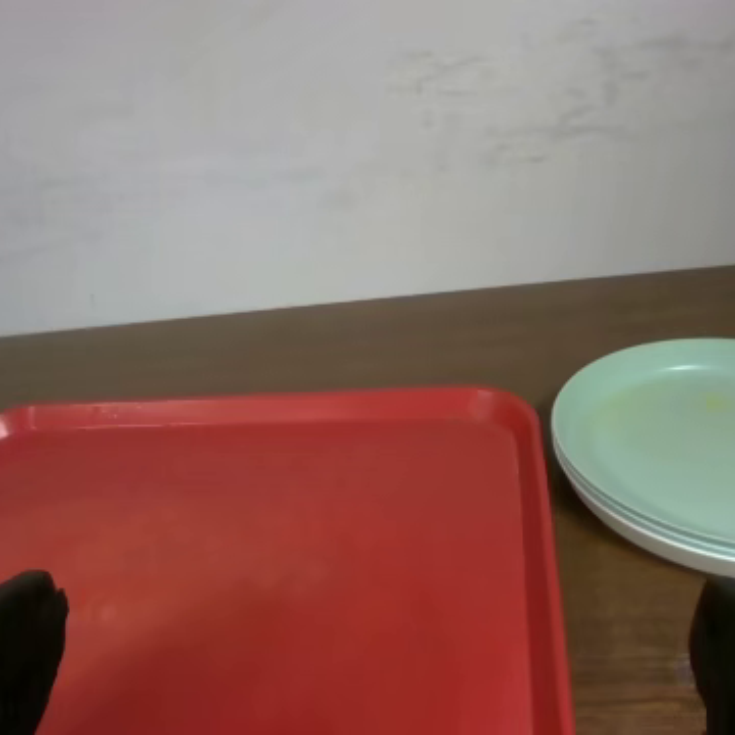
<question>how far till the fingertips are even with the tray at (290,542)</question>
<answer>Roughly 21 cm.</answer>
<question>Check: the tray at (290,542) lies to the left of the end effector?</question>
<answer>Yes.</answer>
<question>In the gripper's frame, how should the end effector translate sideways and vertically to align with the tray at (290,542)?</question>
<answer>5 cm to the left; 16 cm down.</answer>
